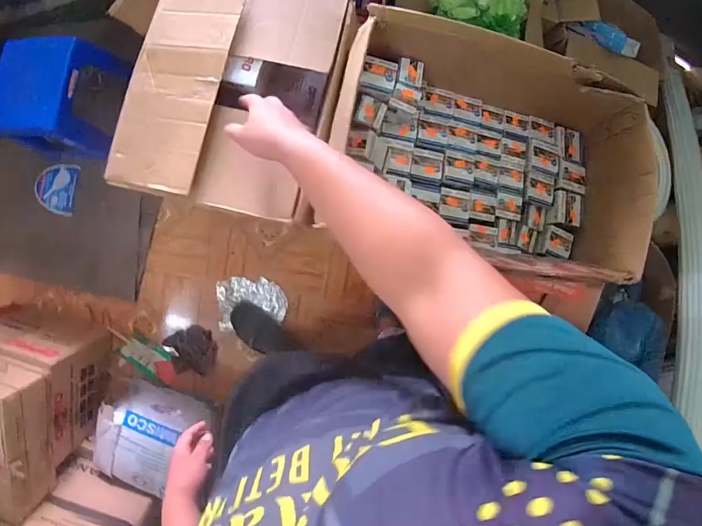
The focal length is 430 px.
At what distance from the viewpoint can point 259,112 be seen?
521mm

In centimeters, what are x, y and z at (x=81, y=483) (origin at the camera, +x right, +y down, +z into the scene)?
(-82.2, 70.2, 102.8)

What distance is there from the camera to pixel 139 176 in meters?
0.619

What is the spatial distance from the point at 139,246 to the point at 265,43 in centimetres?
97.2

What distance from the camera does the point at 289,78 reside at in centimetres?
82.1

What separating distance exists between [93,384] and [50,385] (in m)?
0.307

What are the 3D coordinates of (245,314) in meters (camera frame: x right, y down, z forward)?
(-0.351, 0.172, 1.410)

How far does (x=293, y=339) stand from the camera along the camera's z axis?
1436 millimetres

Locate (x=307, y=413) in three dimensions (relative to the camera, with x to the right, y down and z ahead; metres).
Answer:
(-0.039, 0.146, 0.398)

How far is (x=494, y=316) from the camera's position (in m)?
0.287

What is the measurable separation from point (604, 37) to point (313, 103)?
1.217m

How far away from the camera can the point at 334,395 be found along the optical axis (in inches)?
16.88

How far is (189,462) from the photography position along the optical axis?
59.3cm

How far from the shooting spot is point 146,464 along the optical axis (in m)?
1.060

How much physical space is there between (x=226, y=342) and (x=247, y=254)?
30.9 cm

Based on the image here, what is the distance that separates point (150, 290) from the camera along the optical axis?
1374mm
